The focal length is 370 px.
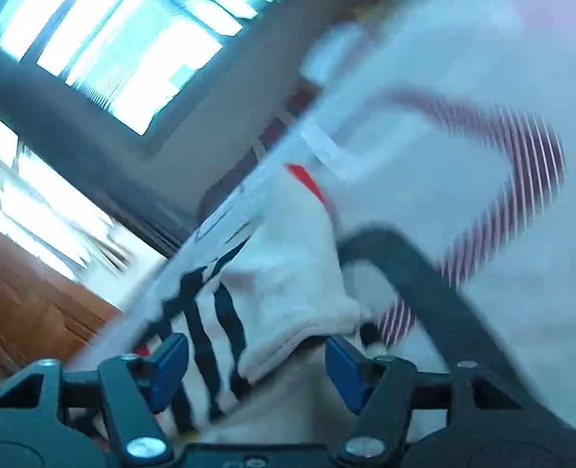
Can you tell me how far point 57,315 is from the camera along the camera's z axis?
1.936 meters

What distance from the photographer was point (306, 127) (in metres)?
0.449

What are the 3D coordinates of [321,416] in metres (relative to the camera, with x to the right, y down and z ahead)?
(0.015, 0.074, 0.139)

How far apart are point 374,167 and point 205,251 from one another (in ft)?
0.831

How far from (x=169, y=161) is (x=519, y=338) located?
191.3cm

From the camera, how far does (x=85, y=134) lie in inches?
66.81

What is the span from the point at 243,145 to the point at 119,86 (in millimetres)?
762

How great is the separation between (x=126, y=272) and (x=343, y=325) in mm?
3658

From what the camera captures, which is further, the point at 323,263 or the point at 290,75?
the point at 290,75

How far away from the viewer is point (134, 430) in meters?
0.058

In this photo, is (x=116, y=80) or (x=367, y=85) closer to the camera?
(x=367, y=85)

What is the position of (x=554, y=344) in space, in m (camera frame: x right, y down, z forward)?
(0.098, 0.038, 0.106)

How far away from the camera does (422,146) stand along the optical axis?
9.52 inches

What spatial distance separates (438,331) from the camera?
0.495 ft

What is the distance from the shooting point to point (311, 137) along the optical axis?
41.9 cm

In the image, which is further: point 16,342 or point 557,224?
point 16,342

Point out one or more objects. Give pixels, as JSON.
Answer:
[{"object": "white hem", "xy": [292, 310]}]

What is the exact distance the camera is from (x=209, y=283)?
0.359 metres
